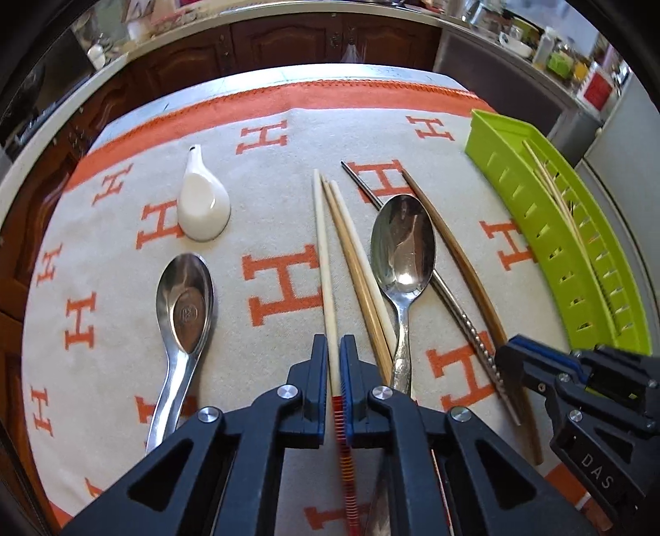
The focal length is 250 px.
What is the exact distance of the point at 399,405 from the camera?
71 millimetres

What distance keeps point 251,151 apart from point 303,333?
16.0 centimetres

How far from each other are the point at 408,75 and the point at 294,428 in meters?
0.48

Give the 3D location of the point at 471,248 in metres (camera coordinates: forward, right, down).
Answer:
(0.159, 0.101, -0.022)

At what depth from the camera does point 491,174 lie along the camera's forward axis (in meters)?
0.19

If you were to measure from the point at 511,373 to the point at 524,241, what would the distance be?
0.391ft

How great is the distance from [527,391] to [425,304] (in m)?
0.10

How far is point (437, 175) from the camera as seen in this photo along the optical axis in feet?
0.61

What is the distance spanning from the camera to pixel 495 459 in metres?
0.05

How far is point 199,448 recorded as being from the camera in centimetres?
5.1

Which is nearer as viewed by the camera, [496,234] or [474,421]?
[474,421]

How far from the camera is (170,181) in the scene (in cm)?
17.8

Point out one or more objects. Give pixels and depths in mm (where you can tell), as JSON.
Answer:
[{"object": "beige cloth", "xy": [280, 156], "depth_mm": 188}, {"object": "white ceramic spoon", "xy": [202, 206], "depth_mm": 150}, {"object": "large steel spoon", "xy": [403, 243], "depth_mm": 137}, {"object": "smaller steel spoon", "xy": [186, 297], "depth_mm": 128}, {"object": "cream chopstick", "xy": [322, 235], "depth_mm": 155}, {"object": "cluttered counter", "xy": [556, 53]}]

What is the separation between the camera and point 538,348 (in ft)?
0.34

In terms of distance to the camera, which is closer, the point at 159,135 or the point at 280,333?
the point at 280,333

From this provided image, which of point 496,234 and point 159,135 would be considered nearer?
point 496,234

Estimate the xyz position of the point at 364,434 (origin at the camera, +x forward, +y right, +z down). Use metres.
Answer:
(0.066, 0.011, 0.047)

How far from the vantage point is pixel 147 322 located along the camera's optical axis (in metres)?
0.13
